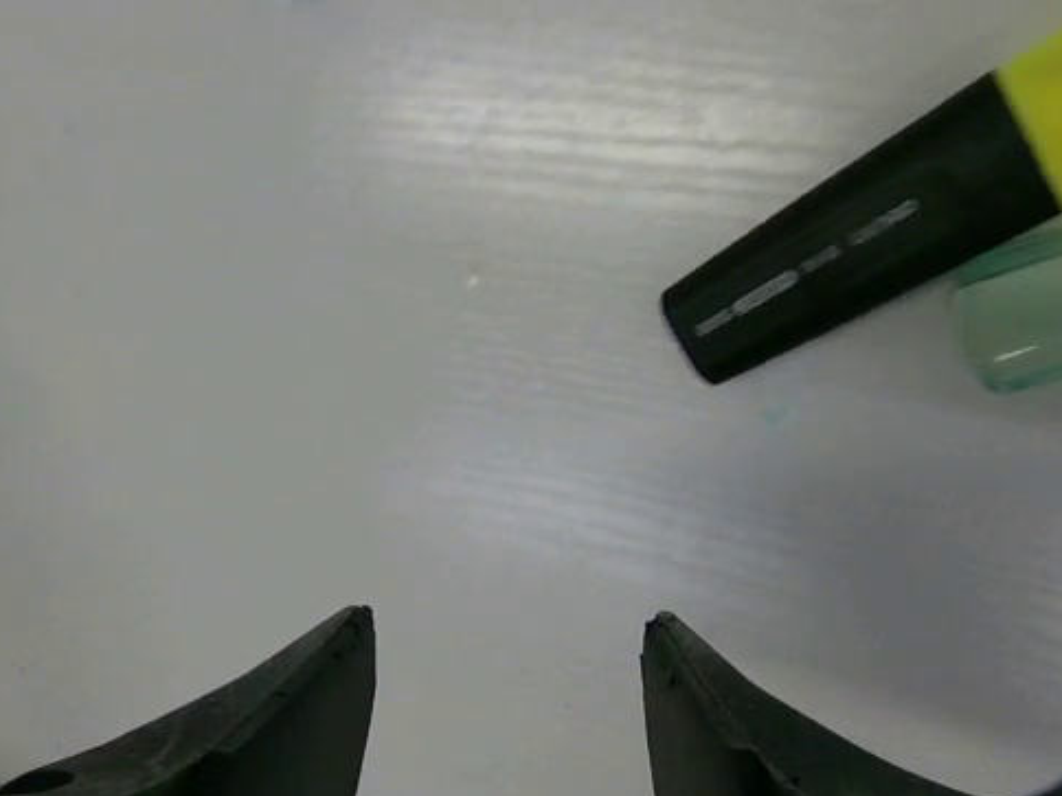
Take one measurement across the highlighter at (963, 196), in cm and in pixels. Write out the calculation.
Real size: about 2.5 cm
Endpoints: (921, 119), (991, 246)
Apparent size = sqrt((991 - 921)^2 + (246 - 119)^2) = 145 px
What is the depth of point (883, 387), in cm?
18.1
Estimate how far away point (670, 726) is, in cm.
11.9
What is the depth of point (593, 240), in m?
0.19
